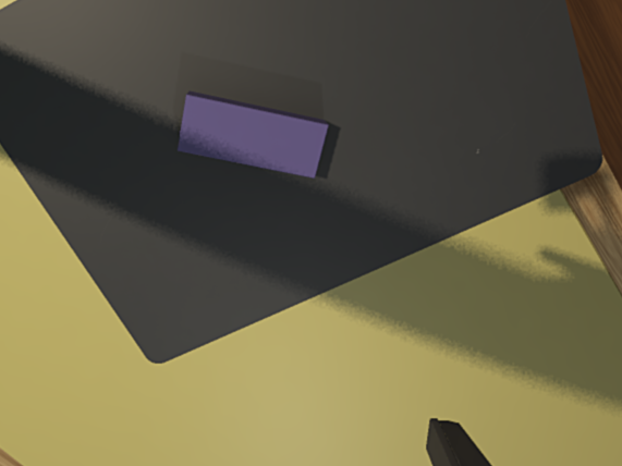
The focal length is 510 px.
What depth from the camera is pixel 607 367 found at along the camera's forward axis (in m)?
0.519

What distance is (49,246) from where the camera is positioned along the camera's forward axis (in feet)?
1.321

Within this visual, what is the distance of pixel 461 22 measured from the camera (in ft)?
1.251

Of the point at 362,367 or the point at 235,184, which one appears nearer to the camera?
the point at 235,184

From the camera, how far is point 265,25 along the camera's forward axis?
1.191ft

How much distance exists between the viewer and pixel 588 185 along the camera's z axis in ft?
4.010

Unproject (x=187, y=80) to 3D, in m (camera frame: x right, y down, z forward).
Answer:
(-0.091, -0.113, 0.369)

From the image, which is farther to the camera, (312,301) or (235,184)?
(312,301)

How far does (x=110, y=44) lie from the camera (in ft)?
1.158

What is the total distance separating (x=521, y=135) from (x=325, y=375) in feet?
0.876

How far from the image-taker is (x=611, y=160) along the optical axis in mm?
1179

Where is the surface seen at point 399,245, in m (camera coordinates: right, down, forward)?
(0.074, 0.010, 0.442)

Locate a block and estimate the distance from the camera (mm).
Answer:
[252, 134], 367 mm

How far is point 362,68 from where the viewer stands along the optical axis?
38.4 cm

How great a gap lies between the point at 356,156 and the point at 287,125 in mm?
69

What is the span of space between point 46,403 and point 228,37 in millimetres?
367

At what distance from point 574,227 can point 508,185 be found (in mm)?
74
